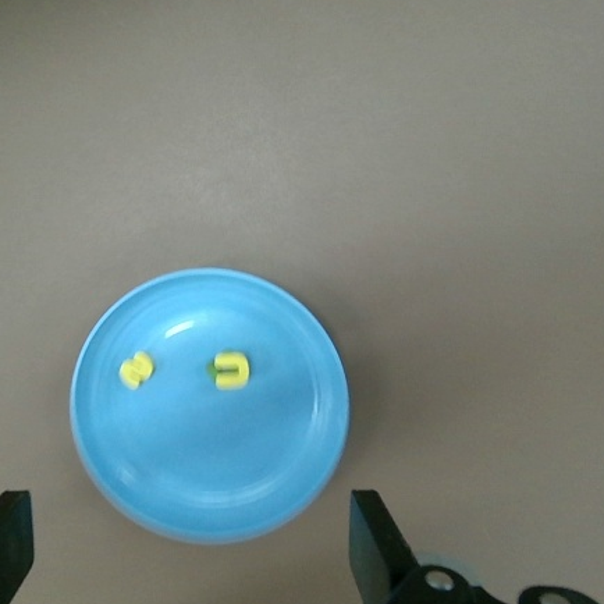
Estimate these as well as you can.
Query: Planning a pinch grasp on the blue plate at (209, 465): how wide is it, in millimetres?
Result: It measures about 197 millimetres.
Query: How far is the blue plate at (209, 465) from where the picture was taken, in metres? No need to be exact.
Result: Around 0.41 metres.
